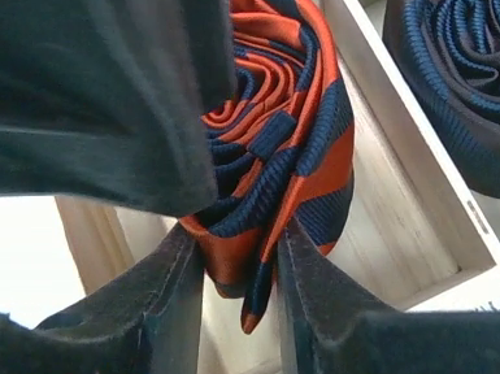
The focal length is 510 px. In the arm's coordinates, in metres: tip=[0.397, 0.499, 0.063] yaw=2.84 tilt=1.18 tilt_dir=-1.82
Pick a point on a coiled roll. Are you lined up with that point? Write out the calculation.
Coiled roll: at (281, 138)
Going straight down, the gripper lands at: (242, 224)
Error right in the image ≈ 0.015 m
Error up in the image ≈ 0.014 m
Image right, in the arm's axes = (cos(yaw), sin(yaw)) = (cos(2.84), sin(2.84)) = (-0.955, 0.297)
Image up, in the arm's axes = (-sin(yaw), cos(yaw)) = (-0.297, -0.955)
Move = error right × image right + error up × image up = 0.015 × (-0.955, 0.297) + 0.014 × (-0.297, -0.955) = (-0.018, -0.009) m
Target = tip + move = (0.397, 0.499) + (-0.018, -0.009) = (0.379, 0.490) m
Length of the move = √((-0.018)² + (-0.009)²) = 0.02012 m
Lined up (within 0.02 m)? 0.02012 ≥ 0.02, so no
